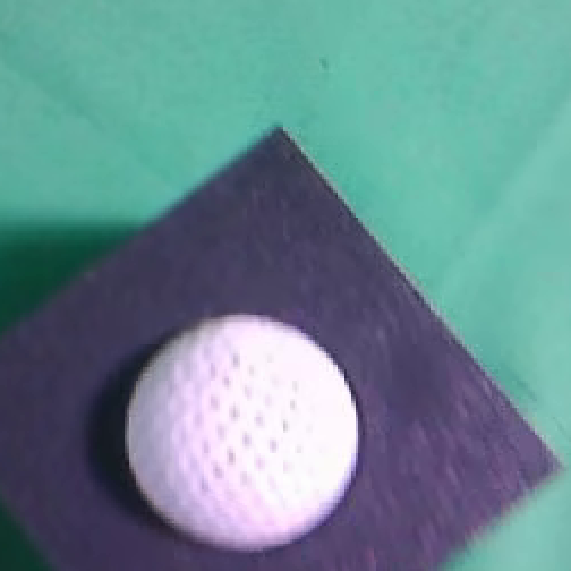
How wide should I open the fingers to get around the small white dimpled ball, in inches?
Roughly 1.6 inches.

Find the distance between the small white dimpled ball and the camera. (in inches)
The small white dimpled ball sits about 7.2 inches away.

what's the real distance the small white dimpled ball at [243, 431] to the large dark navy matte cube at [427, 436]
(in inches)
Close to 1.4 inches.

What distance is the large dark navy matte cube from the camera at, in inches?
Its depth is about 7.7 inches.

